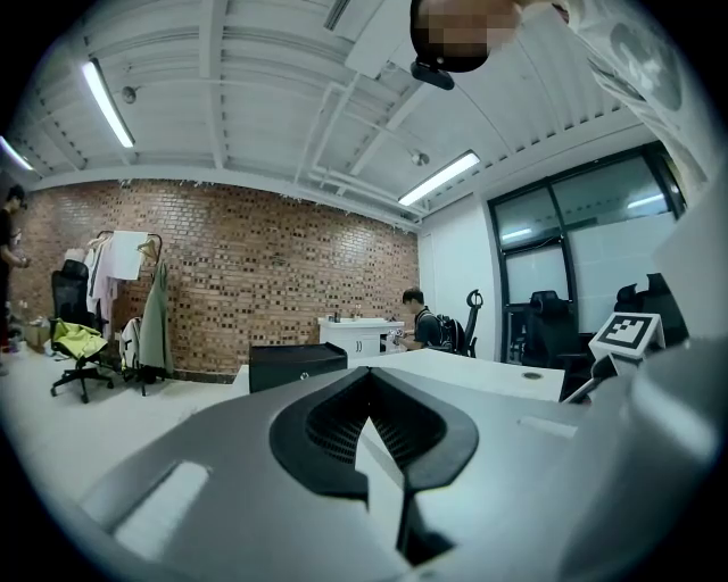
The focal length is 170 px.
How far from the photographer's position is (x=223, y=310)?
1.578 metres

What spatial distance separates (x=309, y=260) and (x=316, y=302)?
551mm

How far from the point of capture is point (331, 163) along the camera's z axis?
2.002 m

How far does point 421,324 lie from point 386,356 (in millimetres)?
846

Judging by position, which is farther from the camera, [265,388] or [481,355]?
[481,355]

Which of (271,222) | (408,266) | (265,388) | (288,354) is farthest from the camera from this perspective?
(408,266)

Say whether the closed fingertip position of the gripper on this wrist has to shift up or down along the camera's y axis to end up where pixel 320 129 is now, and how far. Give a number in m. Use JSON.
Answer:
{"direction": "up", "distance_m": 1.780}

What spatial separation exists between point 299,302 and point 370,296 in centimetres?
101.5

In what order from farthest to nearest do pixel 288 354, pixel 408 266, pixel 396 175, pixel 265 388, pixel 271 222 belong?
pixel 408 266 > pixel 396 175 > pixel 271 222 > pixel 288 354 > pixel 265 388

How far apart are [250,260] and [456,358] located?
2155mm

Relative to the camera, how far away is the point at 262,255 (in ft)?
6.071

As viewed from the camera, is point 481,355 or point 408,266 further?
point 408,266

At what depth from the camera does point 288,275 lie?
198.6 cm

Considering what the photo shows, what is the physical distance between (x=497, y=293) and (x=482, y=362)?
6.347ft

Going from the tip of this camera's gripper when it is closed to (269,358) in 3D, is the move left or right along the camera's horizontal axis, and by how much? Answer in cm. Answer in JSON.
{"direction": "left", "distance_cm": 23.1}

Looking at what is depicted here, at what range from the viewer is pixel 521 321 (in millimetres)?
1782

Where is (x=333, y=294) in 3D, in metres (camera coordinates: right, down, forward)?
(-0.428, 0.125, 2.254)

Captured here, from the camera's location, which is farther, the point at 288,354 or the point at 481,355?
the point at 481,355

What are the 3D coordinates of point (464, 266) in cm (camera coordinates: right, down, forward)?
(145.4, -28.1, 231.5)

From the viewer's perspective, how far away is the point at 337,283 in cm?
229.6

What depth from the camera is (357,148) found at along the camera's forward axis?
1.766m

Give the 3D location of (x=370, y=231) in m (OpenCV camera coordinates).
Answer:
(0.069, -0.870, 2.663)

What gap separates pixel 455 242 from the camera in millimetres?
2463

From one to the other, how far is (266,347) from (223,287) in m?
1.775

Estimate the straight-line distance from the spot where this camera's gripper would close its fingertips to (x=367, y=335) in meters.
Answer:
1.907

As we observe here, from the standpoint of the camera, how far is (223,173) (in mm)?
1606

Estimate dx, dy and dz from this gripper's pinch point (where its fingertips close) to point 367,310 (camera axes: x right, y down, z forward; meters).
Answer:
(0.022, 0.318, 2.372)
